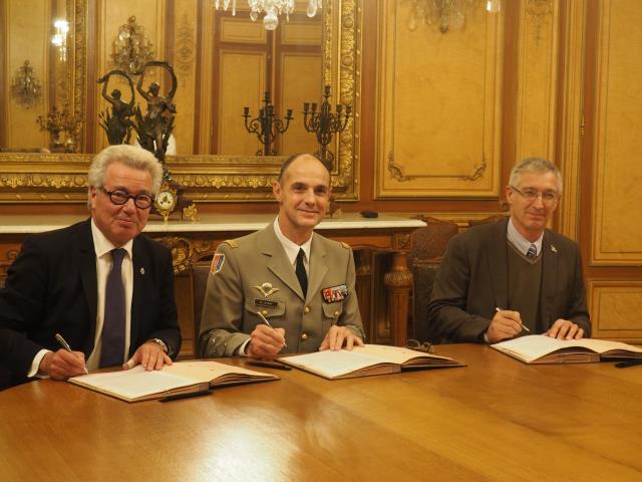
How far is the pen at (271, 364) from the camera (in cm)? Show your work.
Opposite edges: (246, 362), (291, 368)
Physical size across the view ~ 11.5 cm
Size in pixels = sqrt((291 - 246)**2 + (368 - 362)**2) = 45 px
Focal length ~ 860 px
Distance from the camera = focal length * physical size / size in pixels = 860 * 11.5 / 45 = 219.8 cm
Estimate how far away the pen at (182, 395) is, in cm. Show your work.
Opposite edges: (159, 400), (211, 391)
Physical size across the view ~ 11.4 cm
Size in pixels = sqrt((211 - 159)**2 + (400 - 391)**2) = 53 px
Distance from the camera = focal length * physical size / size in pixels = 860 * 11.4 / 53 = 185.0 cm
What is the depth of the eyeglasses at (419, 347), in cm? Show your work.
Opposite edges: (406, 343), (434, 349)
Physical size across the view ~ 7.8 cm
Size in pixels = sqrt((434 - 406)**2 + (349 - 343)**2) = 29 px
Distance from the camera = focal length * physical size / size in pixels = 860 * 7.8 / 29 = 231.3 cm
